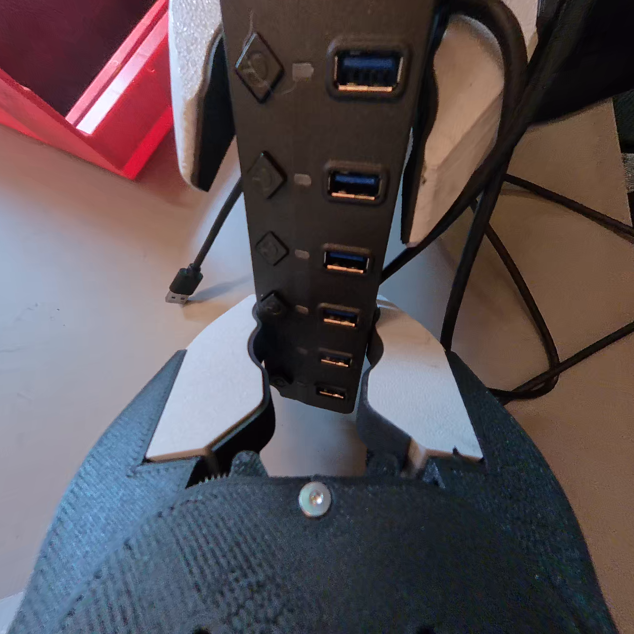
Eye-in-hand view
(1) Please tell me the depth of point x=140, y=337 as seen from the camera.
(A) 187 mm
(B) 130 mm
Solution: A
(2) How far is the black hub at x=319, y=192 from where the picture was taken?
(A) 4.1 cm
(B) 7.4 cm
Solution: B
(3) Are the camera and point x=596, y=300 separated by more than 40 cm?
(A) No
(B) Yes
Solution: A
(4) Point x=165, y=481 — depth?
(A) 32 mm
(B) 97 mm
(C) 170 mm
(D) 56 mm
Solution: D
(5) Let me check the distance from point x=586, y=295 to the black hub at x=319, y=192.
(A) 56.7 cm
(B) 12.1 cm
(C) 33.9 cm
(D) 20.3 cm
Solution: D
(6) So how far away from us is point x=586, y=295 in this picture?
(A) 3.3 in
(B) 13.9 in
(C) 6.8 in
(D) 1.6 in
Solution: C
